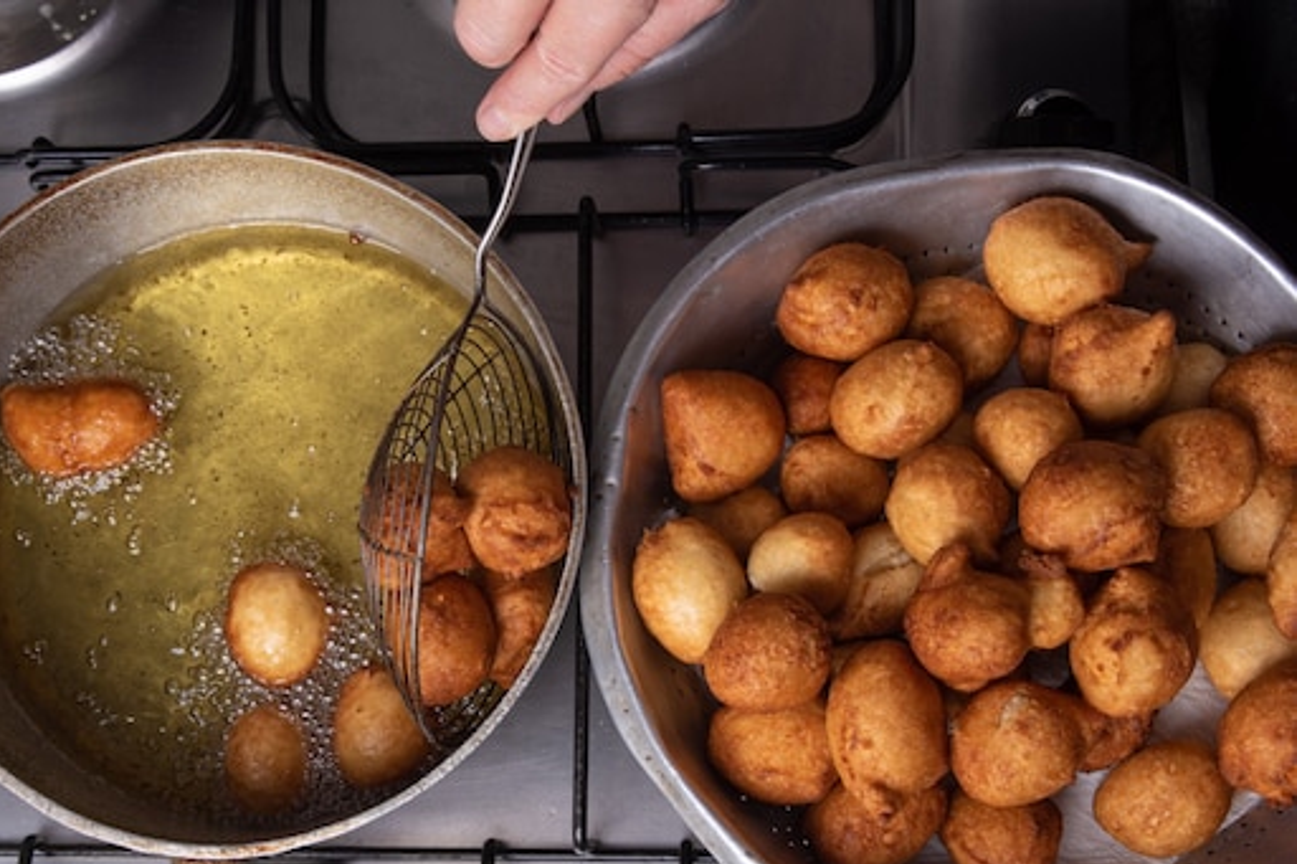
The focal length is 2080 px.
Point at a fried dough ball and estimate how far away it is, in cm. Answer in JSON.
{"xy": [885, 725], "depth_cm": 69.2}
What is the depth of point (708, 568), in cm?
72.0
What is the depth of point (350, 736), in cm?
76.2
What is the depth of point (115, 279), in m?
0.808
